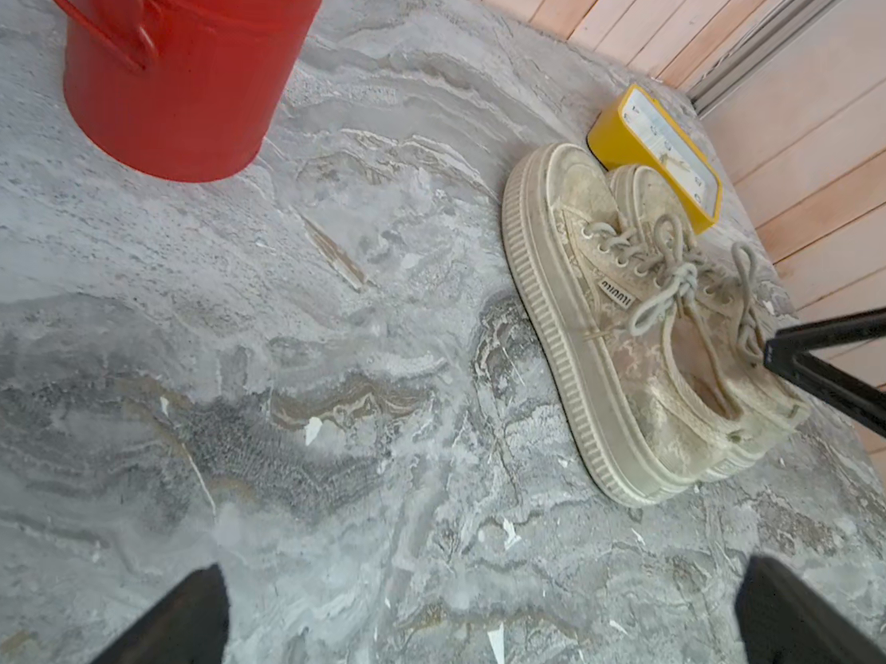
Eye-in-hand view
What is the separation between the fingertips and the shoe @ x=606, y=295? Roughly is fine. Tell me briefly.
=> 273 mm in a straight line.
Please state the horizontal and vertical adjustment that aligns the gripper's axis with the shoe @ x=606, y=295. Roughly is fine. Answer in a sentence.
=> It's 81 mm right and 80 mm down in the gripper's frame.
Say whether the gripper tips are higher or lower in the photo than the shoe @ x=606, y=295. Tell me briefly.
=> The gripper tips are lower in the photo.
